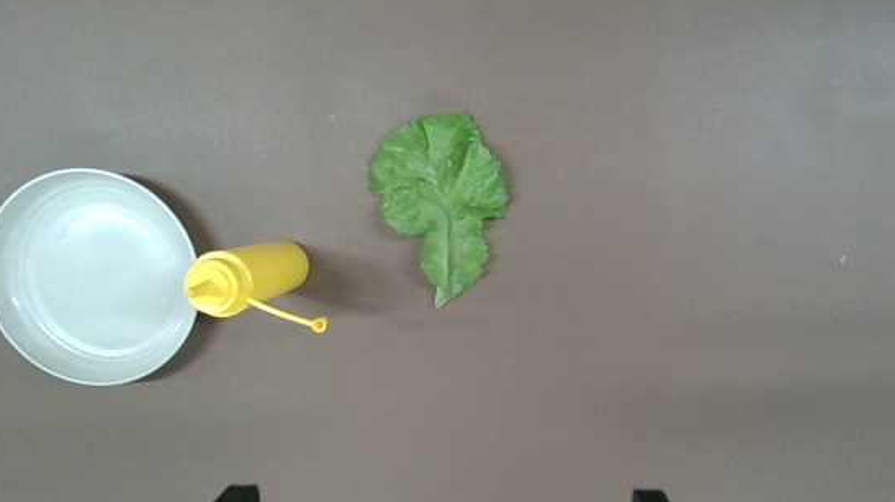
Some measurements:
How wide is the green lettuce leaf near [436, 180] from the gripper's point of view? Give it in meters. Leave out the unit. 0.105
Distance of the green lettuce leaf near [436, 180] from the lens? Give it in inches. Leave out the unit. 22.1
